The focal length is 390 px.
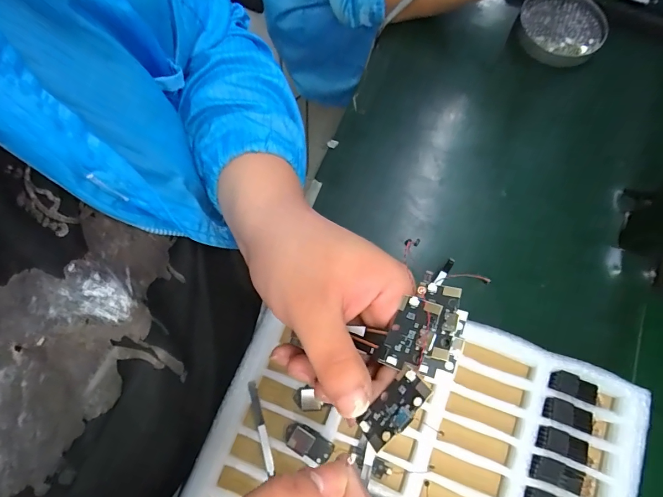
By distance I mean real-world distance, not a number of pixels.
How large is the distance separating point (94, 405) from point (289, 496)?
0.159 m

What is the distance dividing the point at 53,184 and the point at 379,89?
0.473 meters

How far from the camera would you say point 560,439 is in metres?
0.329

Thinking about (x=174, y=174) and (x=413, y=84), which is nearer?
(x=174, y=174)

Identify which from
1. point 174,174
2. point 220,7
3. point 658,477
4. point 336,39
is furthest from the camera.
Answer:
point 336,39

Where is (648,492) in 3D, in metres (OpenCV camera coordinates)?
(0.349, 0.268, 0.427)

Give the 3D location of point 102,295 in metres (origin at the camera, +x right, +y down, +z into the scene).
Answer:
(-0.125, 0.026, 0.211)

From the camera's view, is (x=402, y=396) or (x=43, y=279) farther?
(x=43, y=279)

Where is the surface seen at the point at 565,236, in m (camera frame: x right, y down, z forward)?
(0.273, -0.014, 0.452)

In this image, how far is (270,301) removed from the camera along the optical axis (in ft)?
0.669

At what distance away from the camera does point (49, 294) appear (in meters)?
0.200

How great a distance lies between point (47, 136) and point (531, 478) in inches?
15.84

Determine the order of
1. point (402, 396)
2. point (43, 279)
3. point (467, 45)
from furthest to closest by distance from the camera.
point (467, 45) → point (43, 279) → point (402, 396)

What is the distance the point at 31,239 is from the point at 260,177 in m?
0.121

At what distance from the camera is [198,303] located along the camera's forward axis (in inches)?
11.56

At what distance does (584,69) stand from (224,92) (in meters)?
0.498

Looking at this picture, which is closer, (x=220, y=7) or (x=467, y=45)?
(x=220, y=7)

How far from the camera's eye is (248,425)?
0.327m

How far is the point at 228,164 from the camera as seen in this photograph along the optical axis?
0.256m

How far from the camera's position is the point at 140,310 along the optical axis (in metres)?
0.233

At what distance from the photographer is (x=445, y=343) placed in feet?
0.606

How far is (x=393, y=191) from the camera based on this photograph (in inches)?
18.19

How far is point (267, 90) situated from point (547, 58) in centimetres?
43.0
